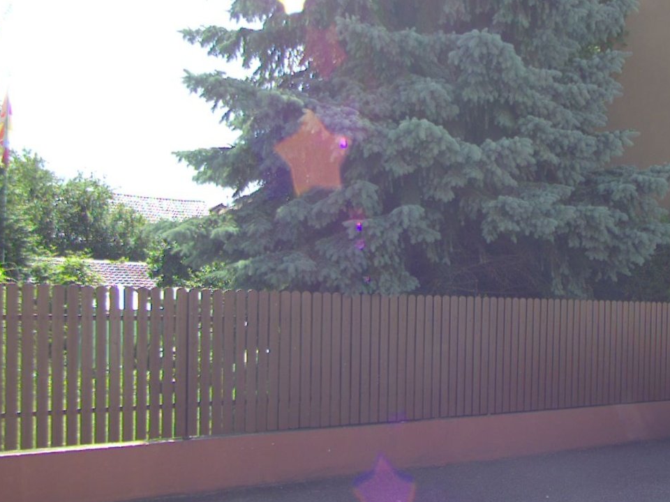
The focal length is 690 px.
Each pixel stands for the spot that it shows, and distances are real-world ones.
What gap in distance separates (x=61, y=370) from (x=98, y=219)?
91.9 feet

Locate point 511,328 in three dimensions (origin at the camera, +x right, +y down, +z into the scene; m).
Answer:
(1.93, 0.81, 7.39)

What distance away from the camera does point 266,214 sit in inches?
272

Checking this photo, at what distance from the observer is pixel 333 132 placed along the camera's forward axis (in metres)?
5.54

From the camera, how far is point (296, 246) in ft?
21.7

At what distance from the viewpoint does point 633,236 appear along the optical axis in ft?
22.2

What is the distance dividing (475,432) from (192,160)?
421cm

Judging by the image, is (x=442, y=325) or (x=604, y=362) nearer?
(x=442, y=325)

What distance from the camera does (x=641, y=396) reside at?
27.0 feet

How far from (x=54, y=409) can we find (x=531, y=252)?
5359mm

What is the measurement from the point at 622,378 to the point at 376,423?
139 inches

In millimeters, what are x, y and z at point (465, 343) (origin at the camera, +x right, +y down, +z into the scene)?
(1372, 930, 7095)

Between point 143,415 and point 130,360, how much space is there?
0.44 m

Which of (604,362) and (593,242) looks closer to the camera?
(593,242)

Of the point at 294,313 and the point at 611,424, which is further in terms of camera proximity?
the point at 611,424

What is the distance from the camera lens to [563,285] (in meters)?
8.07

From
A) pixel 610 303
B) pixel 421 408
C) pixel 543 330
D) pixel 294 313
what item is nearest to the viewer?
pixel 294 313

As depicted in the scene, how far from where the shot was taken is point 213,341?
588 cm

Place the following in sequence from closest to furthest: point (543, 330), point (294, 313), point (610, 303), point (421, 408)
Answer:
1. point (294, 313)
2. point (421, 408)
3. point (543, 330)
4. point (610, 303)

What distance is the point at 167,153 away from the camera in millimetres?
8249

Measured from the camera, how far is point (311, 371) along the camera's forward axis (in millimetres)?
6232

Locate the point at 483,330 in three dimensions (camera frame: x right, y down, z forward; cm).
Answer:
(157, 80, 712)

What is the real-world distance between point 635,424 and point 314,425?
4.41m
